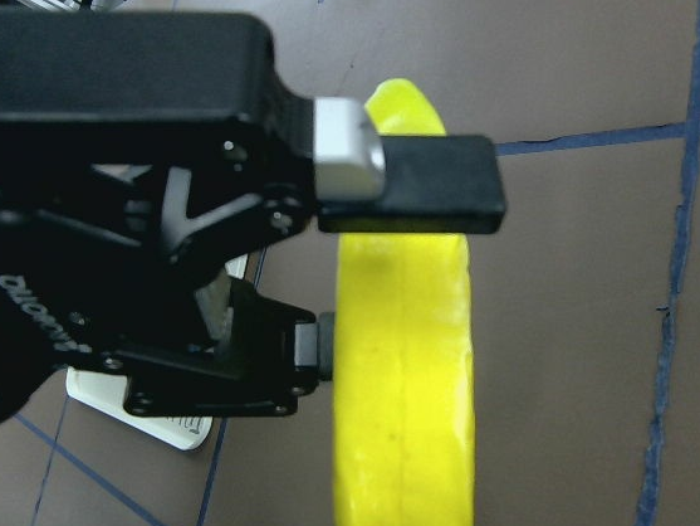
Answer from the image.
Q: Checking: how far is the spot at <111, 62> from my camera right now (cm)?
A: 10.9 centimetres.
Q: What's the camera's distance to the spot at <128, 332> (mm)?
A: 164 millimetres.
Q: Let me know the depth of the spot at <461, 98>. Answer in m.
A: 0.479 metres.
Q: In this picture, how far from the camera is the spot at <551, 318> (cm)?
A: 38.1 centimetres.
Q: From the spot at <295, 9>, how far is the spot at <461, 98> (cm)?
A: 31.2 centimetres.
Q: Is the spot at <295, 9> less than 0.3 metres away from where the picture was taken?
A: No.
